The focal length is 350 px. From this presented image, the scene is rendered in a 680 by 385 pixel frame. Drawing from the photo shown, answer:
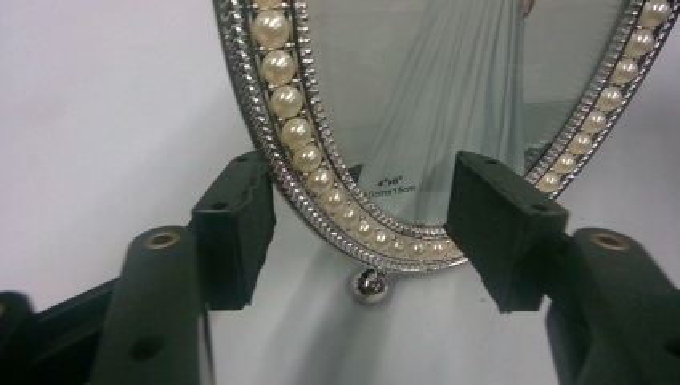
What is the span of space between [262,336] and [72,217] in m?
0.089

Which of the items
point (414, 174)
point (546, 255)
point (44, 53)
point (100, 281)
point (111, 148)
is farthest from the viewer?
point (44, 53)

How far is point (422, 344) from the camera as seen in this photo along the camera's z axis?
0.120 meters

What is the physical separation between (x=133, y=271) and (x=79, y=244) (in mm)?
91

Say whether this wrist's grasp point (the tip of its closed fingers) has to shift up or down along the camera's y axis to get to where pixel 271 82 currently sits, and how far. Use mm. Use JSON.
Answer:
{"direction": "up", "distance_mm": 19}

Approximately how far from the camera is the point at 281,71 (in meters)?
0.073

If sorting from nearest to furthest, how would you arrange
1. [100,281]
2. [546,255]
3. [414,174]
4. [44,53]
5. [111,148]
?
[546,255] < [414,174] < [100,281] < [111,148] < [44,53]

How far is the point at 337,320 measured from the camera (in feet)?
0.401

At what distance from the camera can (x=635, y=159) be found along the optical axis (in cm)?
18.9

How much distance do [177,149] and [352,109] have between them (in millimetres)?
108

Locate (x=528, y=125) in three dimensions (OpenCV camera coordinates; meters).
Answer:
(0.063, -0.022, 0.116)

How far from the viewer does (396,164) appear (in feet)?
0.319

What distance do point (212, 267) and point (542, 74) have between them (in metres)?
0.111

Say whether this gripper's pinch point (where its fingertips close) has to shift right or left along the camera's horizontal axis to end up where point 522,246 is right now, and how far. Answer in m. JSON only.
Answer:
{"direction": "right", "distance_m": 0.033}

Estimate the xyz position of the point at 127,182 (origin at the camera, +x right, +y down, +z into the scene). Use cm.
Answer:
(-9.0, -0.5, 14.7)

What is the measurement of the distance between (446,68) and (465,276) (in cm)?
8.2

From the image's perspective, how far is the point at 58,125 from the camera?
16.2cm

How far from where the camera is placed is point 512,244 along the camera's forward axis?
7.4 centimetres

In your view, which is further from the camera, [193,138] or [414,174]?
[193,138]

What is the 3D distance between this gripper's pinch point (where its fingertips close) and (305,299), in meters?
0.050

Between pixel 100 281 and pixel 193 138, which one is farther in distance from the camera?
pixel 193 138

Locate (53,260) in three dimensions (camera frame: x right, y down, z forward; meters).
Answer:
(-0.103, 0.024, 0.124)

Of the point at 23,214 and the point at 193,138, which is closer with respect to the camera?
the point at 23,214

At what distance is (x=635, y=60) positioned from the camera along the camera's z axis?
11.2 cm

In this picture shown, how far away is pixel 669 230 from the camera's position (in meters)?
0.161

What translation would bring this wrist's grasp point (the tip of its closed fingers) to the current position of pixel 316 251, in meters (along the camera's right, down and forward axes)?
(-0.014, 0.028, 0.030)
